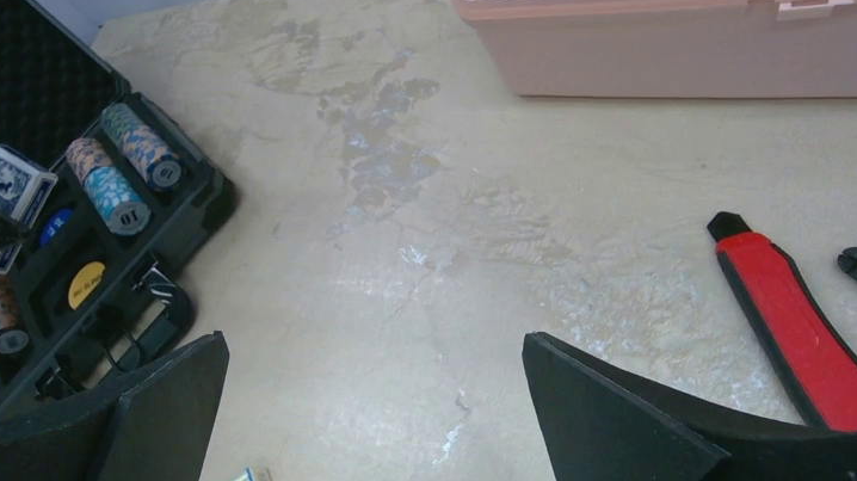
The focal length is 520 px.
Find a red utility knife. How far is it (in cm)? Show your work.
Position in the image: (788, 319)
Edge pixels: (762, 346), (818, 306)
Span in pixels = √((818 - 762)² + (346 - 306)²) = 69 px
True span ≈ 3.4 cm
Distance from the camera = focal length · true span / span in pixels = 520 · 3.4 / 69 = 25.6 cm
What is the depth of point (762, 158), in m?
0.329
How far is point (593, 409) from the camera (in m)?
0.098
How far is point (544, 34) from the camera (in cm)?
33.6
